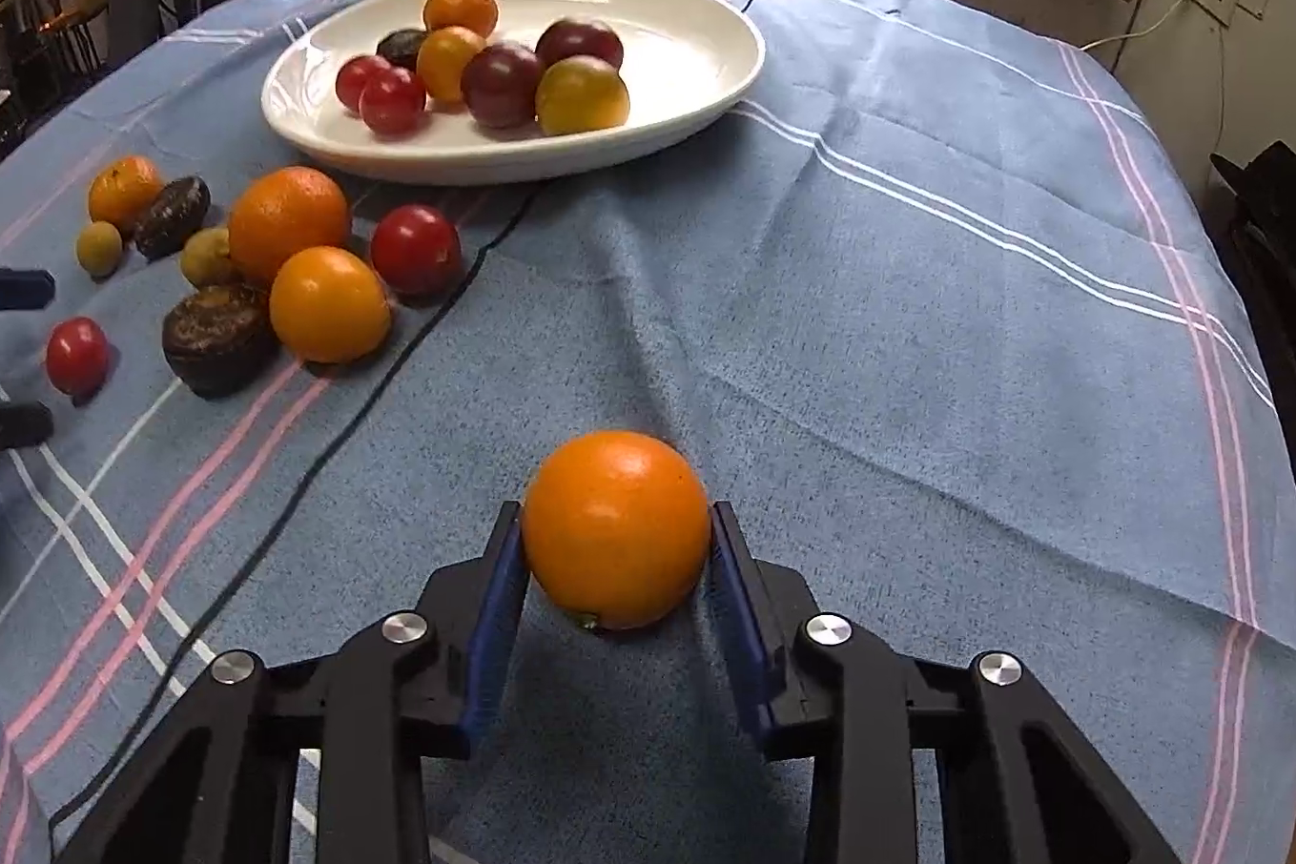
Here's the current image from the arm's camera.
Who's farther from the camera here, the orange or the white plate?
the white plate

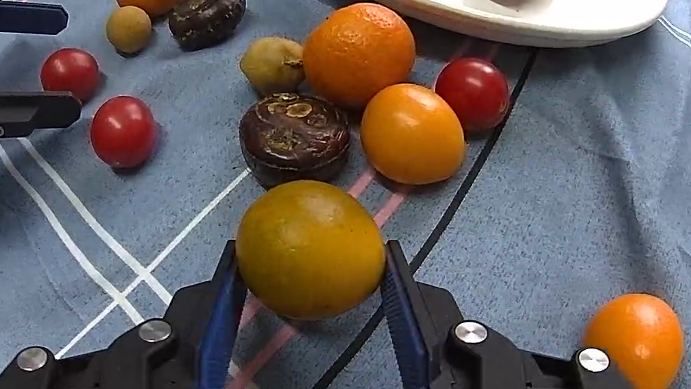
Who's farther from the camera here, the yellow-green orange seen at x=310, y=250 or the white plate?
the white plate

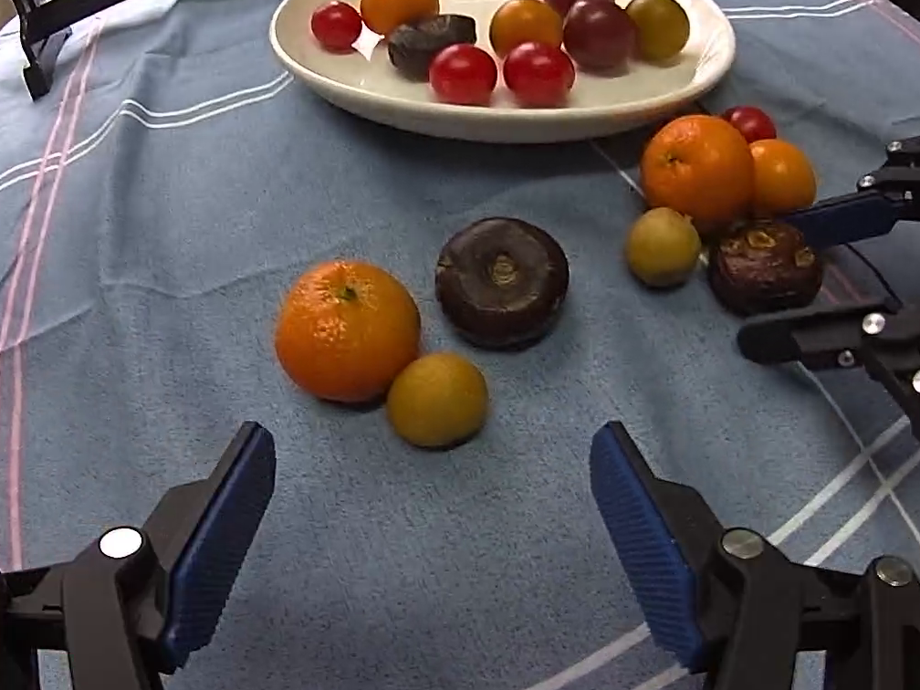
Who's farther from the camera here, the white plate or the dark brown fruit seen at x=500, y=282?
the white plate

